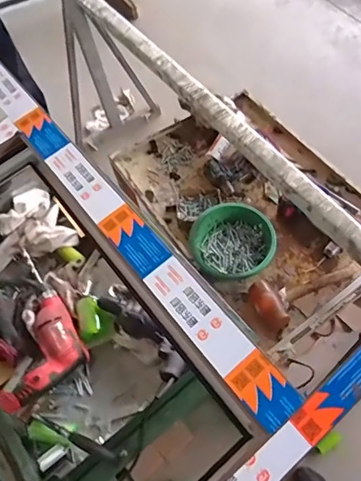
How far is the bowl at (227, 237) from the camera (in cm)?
110.3
